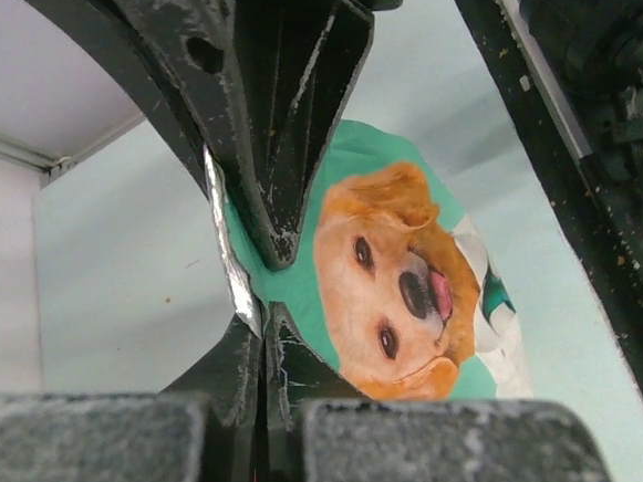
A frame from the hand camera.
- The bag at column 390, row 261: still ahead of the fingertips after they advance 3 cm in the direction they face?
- yes
